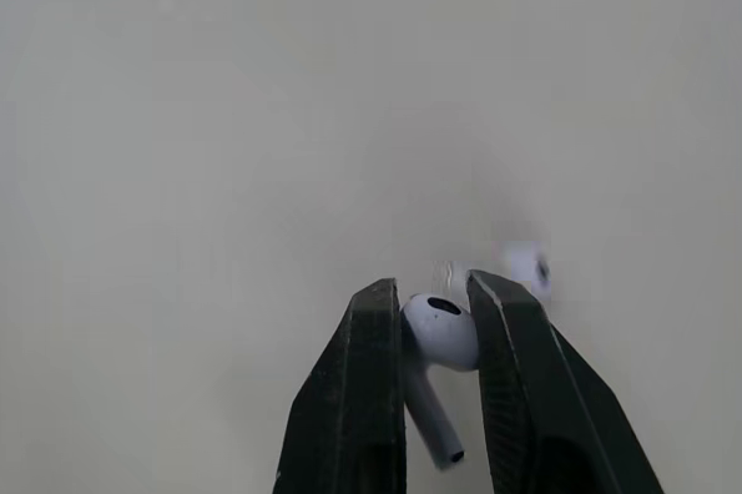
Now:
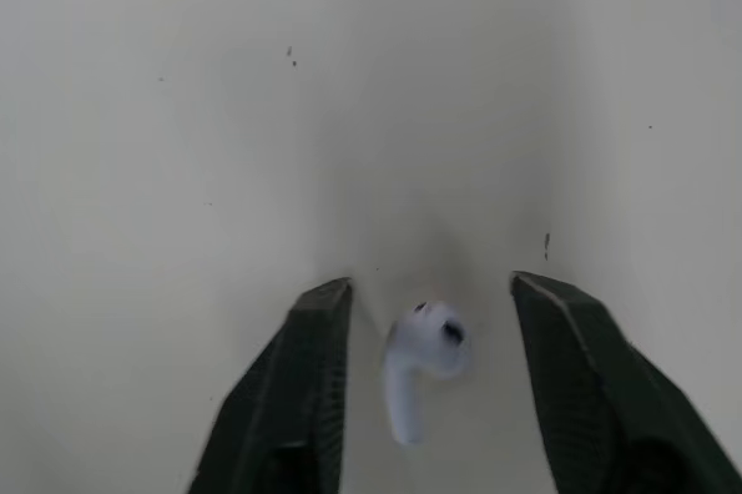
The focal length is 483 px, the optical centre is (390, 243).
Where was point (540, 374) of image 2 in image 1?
on the gripper
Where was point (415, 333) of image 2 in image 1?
moved
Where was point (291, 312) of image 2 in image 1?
on the gripper
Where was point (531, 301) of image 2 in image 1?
on the gripper
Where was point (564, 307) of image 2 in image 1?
on the gripper
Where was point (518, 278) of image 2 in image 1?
on the gripper
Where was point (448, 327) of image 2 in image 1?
moved
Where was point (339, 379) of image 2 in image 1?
on the gripper
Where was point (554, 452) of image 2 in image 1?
on the gripper
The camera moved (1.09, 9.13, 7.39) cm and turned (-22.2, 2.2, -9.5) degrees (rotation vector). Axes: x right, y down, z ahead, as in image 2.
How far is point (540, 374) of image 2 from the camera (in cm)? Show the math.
Same point in image 1: it moves with the camera, so can't triangulate
Depth by eye ≈ 8.1 cm
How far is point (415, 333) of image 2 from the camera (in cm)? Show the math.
Same point in image 1: it moved, so can't triangulate
Depth by eye ≈ 9.9 cm
